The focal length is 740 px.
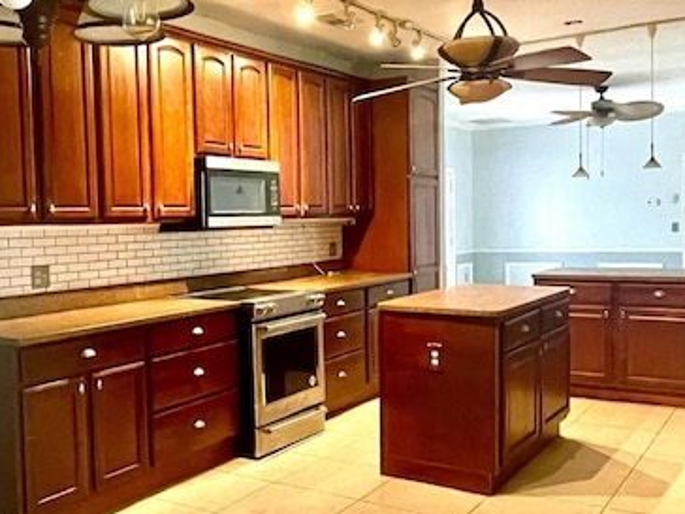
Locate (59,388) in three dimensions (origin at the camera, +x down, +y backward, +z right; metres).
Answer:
(0.57, -3.10, -1.22)

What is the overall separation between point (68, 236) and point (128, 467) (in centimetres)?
132

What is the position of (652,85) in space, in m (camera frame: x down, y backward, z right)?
(-1.77, -8.03, 3.16)

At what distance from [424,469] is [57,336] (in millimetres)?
1953

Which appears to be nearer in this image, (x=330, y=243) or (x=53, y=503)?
(x=53, y=503)

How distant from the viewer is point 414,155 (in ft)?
20.2

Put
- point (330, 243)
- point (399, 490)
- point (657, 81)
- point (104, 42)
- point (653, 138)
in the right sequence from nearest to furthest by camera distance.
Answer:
point (104, 42)
point (399, 490)
point (330, 243)
point (657, 81)
point (653, 138)

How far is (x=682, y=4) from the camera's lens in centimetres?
493

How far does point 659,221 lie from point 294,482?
7309 mm

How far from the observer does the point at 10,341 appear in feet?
9.58

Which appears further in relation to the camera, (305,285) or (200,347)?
(305,285)

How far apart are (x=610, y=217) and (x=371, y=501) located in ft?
24.1

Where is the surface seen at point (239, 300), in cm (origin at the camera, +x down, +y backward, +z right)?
(25, -426, -60)

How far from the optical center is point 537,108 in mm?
9083

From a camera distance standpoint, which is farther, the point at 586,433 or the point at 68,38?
the point at 586,433

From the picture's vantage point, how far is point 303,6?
382 cm

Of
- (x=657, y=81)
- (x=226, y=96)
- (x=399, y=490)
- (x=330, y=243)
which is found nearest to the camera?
(x=399, y=490)

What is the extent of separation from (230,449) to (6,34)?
2.81 m

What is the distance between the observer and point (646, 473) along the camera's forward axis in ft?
13.3

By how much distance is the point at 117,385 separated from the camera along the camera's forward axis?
3386mm

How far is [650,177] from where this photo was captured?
968 centimetres

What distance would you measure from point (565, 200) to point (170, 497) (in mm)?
7846

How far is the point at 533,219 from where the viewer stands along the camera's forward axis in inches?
413
